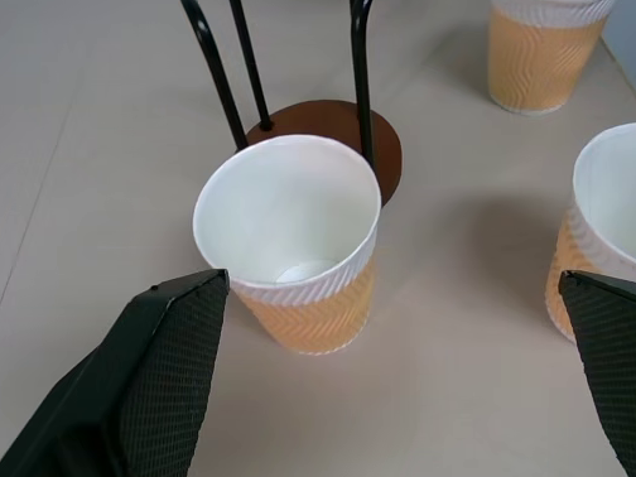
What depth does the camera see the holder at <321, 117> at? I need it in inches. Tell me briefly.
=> About 13 inches.
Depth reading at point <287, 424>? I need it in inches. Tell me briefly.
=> Roughly 9 inches.
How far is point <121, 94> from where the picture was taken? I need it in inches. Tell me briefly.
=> Depth: 15 inches.
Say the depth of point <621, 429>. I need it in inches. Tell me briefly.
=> Approximately 3 inches.
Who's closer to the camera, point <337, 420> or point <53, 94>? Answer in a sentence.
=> It's point <337, 420>.
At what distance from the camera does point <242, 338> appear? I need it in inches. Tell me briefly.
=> Looks like 10 inches.
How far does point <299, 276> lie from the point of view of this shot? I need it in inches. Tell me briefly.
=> Depth: 11 inches.
